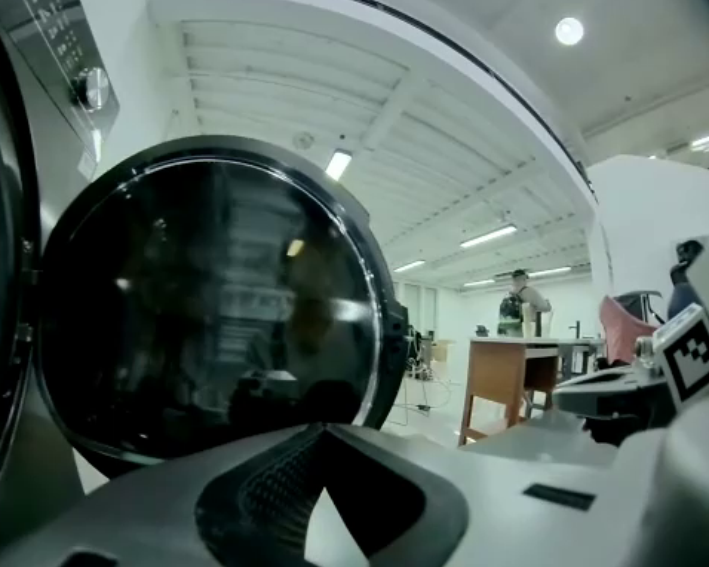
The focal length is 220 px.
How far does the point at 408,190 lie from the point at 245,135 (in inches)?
95.87

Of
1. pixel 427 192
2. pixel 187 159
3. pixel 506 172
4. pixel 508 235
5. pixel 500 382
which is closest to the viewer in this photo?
pixel 187 159

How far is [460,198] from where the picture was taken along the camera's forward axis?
352.8 cm

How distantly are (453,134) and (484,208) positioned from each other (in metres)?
1.817

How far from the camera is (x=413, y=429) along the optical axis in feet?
5.315

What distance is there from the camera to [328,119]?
7.148ft

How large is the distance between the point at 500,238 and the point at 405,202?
2.421 meters

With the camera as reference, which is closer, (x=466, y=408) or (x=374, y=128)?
(x=466, y=408)

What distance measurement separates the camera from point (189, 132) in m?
1.899

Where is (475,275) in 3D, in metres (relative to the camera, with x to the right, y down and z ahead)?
(3.428, -0.288, 6.157)

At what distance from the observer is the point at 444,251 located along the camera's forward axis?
18.533 ft

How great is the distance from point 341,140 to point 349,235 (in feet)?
9.233

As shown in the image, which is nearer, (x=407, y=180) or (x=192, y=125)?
(x=192, y=125)

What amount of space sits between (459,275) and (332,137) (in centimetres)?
516.1

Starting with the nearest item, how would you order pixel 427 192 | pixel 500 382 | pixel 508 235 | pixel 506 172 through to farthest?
pixel 500 382 → pixel 506 172 → pixel 427 192 → pixel 508 235

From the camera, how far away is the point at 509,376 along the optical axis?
3.664 ft

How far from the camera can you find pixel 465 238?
493.8cm

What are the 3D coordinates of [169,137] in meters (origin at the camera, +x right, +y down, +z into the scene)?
(-1.682, -1.493, 1.552)

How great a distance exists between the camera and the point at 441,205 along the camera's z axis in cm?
381.4

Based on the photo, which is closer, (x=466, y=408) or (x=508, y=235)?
(x=466, y=408)

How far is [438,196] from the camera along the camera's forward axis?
3.561 metres

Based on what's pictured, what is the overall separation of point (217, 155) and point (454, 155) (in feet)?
10.430

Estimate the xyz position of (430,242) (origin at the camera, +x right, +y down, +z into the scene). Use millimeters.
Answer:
(1790, -969, 5249)
